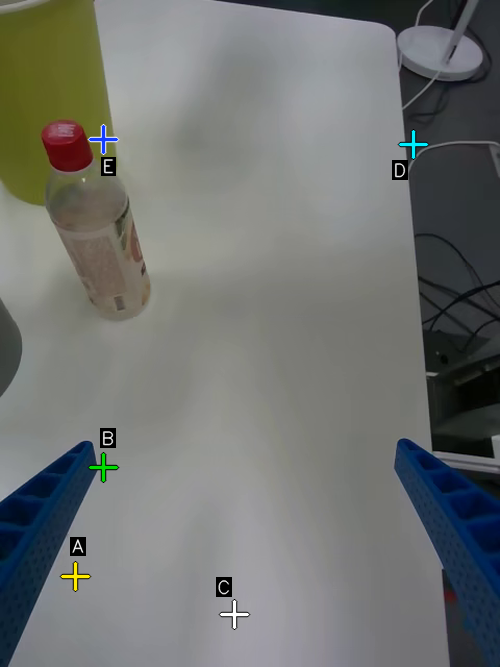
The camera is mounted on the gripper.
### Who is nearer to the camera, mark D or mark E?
mark E

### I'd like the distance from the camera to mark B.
38.4cm

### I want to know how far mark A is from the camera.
34.1cm

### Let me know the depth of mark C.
33.5cm

